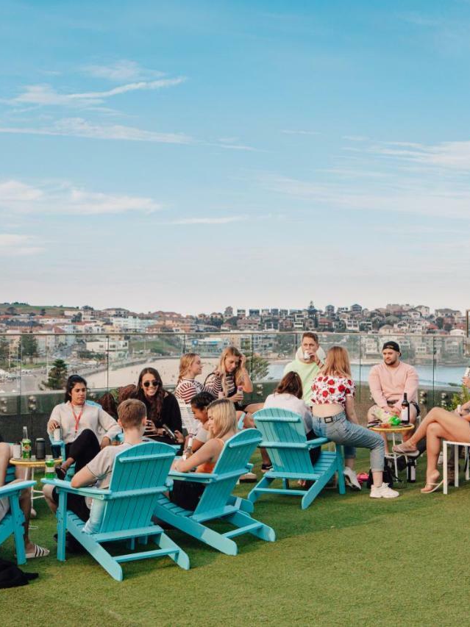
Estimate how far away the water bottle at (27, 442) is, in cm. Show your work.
Edges: (25, 426), (26, 459)
True span ≈ 28.5 cm
Span in the image = √((26 − 25)² + (459 − 426)²) = 33 px
Focal length ≈ 910 px
Depth = focal length × true span / span in the image = 910 × 28.5 / 33 = 785.9 cm
